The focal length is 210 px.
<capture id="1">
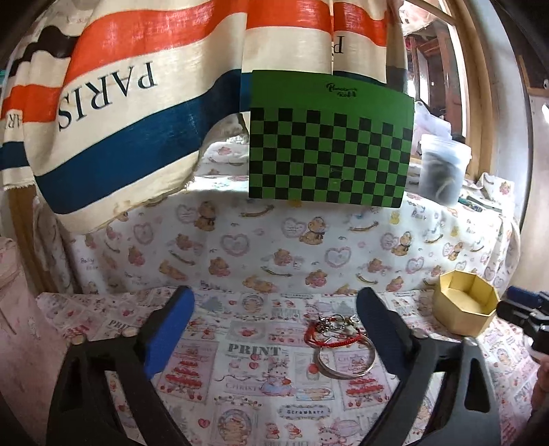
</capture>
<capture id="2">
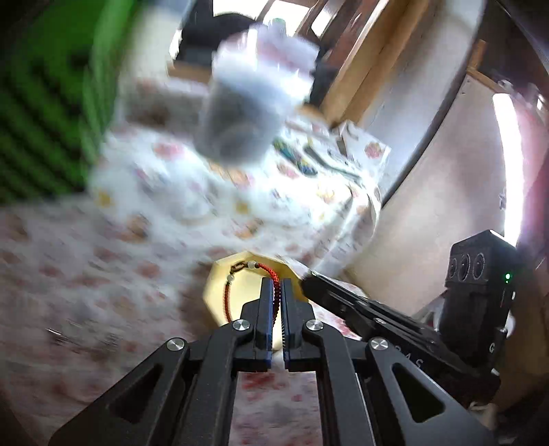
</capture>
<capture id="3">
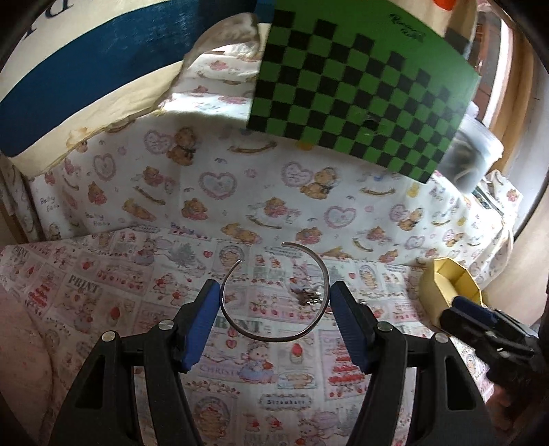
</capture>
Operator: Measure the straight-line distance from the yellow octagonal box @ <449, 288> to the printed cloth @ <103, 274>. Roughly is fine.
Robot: ~501 millimeters
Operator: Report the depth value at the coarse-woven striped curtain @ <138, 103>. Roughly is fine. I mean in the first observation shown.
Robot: Looks like 160 millimeters.
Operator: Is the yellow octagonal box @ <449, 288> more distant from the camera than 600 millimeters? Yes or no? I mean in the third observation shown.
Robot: no
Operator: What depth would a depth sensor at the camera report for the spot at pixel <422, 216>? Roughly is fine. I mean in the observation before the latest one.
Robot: Somewhere near 300 millimeters.
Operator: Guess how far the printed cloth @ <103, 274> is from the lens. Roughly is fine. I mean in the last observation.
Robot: That's 171 millimeters.
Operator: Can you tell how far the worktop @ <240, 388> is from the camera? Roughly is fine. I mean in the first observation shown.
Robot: The depth is 149 millimeters.
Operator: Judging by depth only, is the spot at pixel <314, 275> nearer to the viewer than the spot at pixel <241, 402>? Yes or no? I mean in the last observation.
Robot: no
